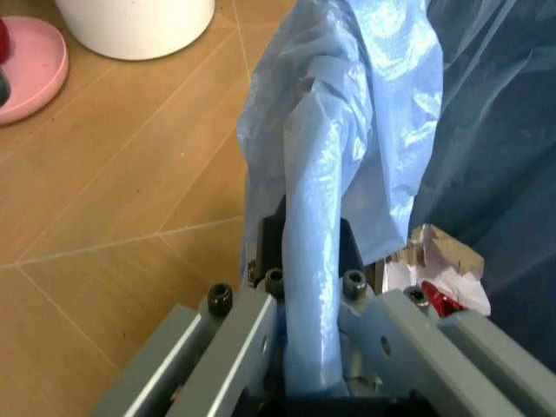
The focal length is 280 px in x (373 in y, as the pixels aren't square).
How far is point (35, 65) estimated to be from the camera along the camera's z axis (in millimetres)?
541

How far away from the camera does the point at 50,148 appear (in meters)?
0.488

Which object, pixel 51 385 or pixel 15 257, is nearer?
pixel 51 385

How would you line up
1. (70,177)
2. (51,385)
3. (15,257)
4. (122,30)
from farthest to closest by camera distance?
1. (122,30)
2. (70,177)
3. (15,257)
4. (51,385)

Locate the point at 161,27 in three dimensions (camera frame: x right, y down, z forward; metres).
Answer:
(-0.228, -0.276, 0.560)

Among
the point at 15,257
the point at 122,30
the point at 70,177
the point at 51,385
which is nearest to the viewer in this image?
the point at 51,385

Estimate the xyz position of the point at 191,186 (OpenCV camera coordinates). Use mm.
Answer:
(-146, -32, 492)

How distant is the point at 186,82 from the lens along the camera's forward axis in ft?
1.921

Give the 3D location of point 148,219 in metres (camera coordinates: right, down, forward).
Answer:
(-0.207, 0.011, 0.458)

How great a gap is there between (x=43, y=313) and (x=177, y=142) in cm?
28.3

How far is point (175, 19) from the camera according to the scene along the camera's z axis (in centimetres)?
56.8

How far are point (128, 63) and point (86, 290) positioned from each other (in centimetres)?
37.1

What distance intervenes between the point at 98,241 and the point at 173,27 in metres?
0.354

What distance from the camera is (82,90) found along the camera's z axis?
546 millimetres

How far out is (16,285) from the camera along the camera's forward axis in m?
0.397

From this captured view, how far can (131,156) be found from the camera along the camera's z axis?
0.501 metres

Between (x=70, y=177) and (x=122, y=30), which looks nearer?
(x=70, y=177)

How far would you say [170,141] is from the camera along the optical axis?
0.524m

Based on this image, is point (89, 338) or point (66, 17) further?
point (66, 17)

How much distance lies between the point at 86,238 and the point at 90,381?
162mm

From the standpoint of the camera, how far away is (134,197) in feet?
1.542

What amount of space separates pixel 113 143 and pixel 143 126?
0.058m

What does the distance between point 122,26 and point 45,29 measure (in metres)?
0.171
